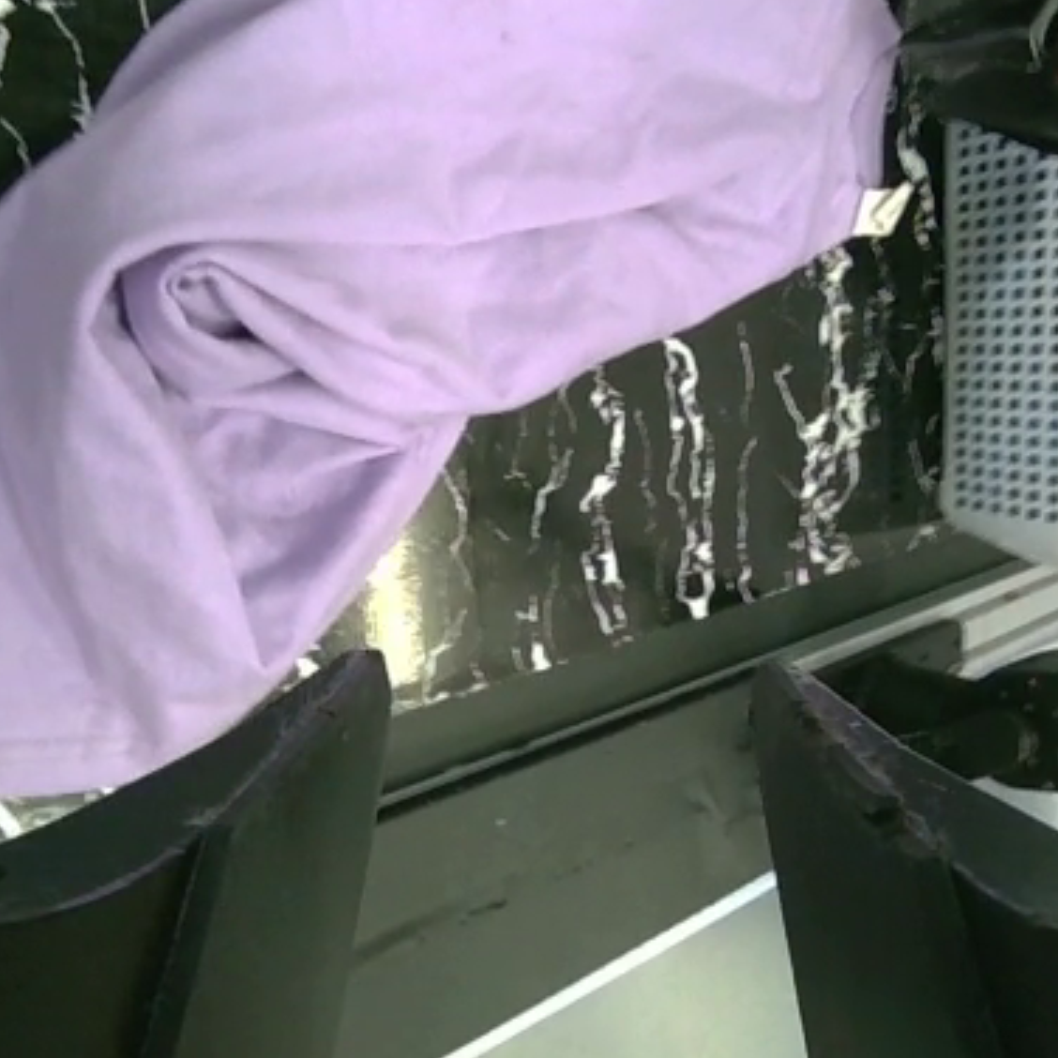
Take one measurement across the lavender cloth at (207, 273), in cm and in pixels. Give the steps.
Real size ≈ 18.2 cm
Edges: (90, 126), (407, 524)
Apparent size = √((407 − 90)² + (524 − 126)²) = 509 px
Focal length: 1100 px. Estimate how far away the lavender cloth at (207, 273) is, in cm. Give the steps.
Depth = focal length × real size ÷ apparent size = 1100 × 18.2 ÷ 509 = 39.3 cm
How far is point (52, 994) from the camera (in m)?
0.057
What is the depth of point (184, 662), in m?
0.359
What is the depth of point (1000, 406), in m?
0.646
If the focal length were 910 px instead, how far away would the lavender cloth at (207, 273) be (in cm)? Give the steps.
Depth = focal length × real size ÷ apparent size = 910 × 18.2 ÷ 509 = 32.5 cm
